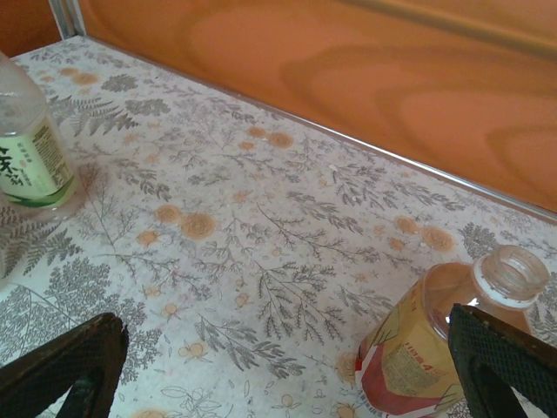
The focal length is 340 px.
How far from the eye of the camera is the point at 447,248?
408mm

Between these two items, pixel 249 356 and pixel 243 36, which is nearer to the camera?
pixel 249 356

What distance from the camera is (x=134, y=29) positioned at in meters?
0.661

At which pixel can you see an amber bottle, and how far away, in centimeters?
(431, 334), 19.0 centimeters

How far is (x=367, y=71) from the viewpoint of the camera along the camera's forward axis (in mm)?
503

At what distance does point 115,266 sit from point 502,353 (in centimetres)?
34.6

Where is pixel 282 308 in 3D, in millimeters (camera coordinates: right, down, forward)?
(2, 94, 332)

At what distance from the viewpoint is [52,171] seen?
0.326 m

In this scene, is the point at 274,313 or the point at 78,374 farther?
the point at 274,313

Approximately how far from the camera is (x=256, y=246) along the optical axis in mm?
379

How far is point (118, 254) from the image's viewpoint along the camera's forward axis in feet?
1.155

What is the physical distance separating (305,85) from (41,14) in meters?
0.567

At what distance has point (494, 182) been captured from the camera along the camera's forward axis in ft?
1.685

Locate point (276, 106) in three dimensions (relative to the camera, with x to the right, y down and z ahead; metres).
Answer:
(-0.006, -0.191, 0.614)

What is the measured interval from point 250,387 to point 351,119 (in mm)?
435

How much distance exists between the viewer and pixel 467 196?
47.9 cm

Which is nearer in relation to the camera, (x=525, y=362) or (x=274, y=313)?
(x=525, y=362)

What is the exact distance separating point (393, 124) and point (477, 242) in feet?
0.719
